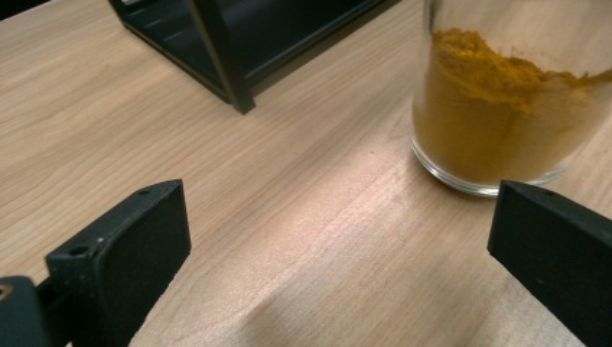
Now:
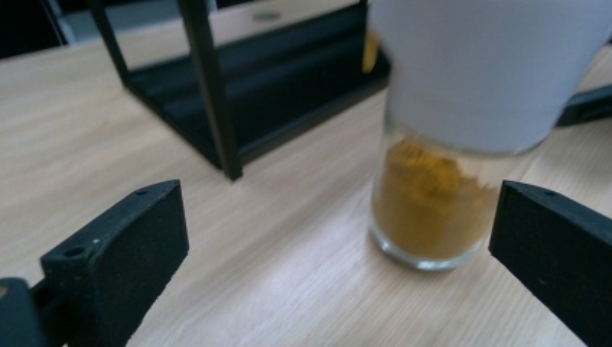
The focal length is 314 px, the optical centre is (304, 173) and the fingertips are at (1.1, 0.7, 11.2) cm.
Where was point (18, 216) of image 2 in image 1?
[25, 171]
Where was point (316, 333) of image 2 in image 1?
[350, 280]
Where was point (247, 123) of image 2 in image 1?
[255, 47]
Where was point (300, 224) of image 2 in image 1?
[324, 156]
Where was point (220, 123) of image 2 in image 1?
[217, 53]
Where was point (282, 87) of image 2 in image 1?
[292, 1]
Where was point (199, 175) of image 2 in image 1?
[207, 111]
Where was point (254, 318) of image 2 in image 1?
[274, 266]
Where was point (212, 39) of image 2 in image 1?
out of view
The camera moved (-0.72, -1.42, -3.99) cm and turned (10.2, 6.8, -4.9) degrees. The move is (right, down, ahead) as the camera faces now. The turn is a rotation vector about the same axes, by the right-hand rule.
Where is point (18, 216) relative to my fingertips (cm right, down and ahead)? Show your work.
Same point in image 1: (25, 171)
Lens distortion: small
With the camera's turn undone = (25, 171) rotated by (-10.2, -6.8, 4.9) degrees = (-54, 202)
Disparity in x = -54 - 18 = -72 px
Pixels from centre = -54 - 304 = -358 px
Depth = (focal length * move right - pixels from centre * move ahead) / disparity = (314 * (-0.72) - (-358) * (-3.99)) / (-72) = (-226.08 - 1428.42) / (-72) = -1654.5 / (-72) = 23.0 cm
Right of the camera ~ -21.2 cm
Down from the camera ~ 3.2 cm
From the fingertips = (right, down, depth) - fingertips = (-21.2, 3.2, 23.0) - (1.1, 0.7, 11.2) = (-22.3, 2.5, 11.8) cm
Between the fingers? no
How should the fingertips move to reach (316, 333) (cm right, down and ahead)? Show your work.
Same point in image 1: (350, 280)
Lens distortion: small
With the camera's turn undone = (350, 280) rotated by (-10.2, -6.8, 4.9) degrees = (302, 348)
Disparity in y = 348 - 333 = 15 px
Pixels from centre = 348 - 173 = 175 px
Depth = (focal length * move down - pixels from centre * move ahead) / disparity = (314 * (-1.42) - 175 * (-3.99)) / 15 = (-445.88 - (-698.25)) / 15 = 252.37 / 15 = 16.8 cm
Right of the camera = (x - centre x) * depth / focal length = (316 - 304) * 16.8 / 314 = 0.6 cm
Down from the camera = (y - centre y) * depth / focal length = (333 - 173) * 16.8 / 314 = 8.6 cm
From the fingertips = (right, down, depth) - fingertips = (0.6, 8.6, 16.8) - (1.1, 0.7, 11.2) = (-0.5, 7.9, 5.6) cm
Between the fingers? no
